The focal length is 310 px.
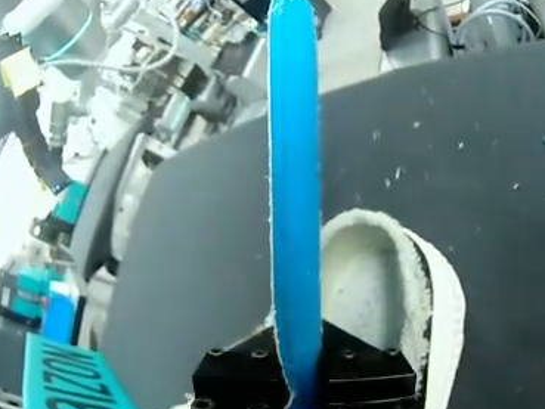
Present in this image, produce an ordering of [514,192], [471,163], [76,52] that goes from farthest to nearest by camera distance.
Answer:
[76,52], [471,163], [514,192]

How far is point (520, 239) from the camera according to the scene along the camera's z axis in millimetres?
114

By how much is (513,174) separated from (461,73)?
9.0 cm

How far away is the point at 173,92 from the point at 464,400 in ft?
11.785

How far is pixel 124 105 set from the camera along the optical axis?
366.8 centimetres

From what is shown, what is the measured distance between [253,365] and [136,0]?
1.963 metres

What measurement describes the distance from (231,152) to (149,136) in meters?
0.975

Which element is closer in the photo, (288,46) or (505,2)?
(288,46)

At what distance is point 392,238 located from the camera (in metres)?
0.120

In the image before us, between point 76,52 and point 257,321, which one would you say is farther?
point 76,52

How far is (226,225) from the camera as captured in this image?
313 millimetres

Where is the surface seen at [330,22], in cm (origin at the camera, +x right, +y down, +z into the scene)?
(38.1, -130.1, 193.5)

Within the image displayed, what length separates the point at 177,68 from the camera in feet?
11.633

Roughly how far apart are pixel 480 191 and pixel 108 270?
1255 millimetres

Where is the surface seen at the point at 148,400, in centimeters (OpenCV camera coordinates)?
(-15.7, 23.4, 30.3)

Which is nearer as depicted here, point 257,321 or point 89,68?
point 257,321

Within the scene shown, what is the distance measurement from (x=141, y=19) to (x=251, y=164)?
1929 millimetres

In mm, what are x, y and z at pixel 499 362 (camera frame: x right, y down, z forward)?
(100, 71, 99)

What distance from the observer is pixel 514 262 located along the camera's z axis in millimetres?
113

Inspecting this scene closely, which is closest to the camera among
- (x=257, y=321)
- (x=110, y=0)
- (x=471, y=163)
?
(x=471, y=163)

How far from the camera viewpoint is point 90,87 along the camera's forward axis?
3.863 feet

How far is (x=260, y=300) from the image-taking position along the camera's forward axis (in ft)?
0.759

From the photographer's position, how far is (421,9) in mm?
850
